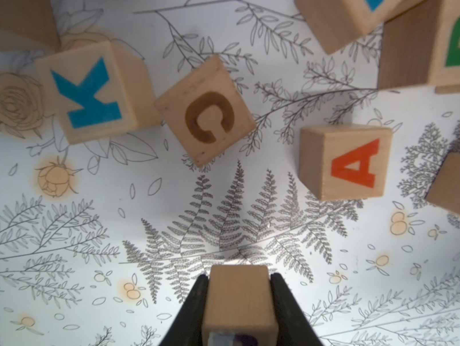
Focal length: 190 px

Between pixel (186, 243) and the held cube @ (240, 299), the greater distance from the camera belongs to pixel (186, 243).
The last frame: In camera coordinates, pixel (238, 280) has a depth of 81 mm.
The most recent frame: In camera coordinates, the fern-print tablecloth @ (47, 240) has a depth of 125 mm.
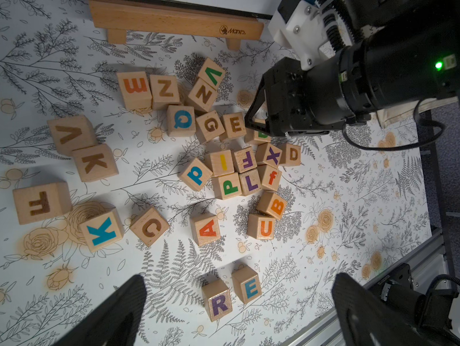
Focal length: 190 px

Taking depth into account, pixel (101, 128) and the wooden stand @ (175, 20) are 139 mm apart.
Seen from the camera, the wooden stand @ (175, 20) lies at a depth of 209 mm.
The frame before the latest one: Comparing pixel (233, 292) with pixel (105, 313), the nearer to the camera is pixel (233, 292).
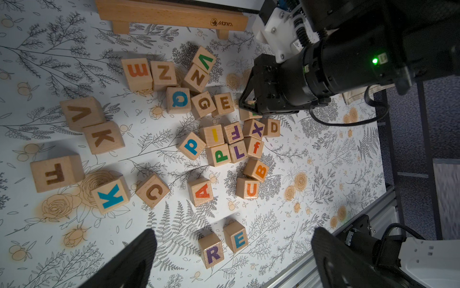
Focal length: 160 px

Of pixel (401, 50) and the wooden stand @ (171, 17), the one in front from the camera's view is pixel (401, 50).
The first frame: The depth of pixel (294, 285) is 135 mm.
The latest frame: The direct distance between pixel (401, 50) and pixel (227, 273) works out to 348 mm.
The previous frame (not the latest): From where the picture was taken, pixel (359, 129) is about 416 mm away.
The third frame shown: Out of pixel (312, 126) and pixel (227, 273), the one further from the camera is pixel (312, 126).
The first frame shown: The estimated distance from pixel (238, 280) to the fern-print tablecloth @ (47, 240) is 125 mm.
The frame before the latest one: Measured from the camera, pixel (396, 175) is 465 mm away.
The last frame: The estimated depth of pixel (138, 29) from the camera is 233 mm.
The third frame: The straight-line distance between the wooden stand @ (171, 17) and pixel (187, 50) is 61 mm.
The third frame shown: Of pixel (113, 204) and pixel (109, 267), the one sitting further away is pixel (113, 204).
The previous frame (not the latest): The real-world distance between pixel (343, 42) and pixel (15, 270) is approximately 377 mm.
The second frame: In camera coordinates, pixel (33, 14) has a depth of 208 mm.
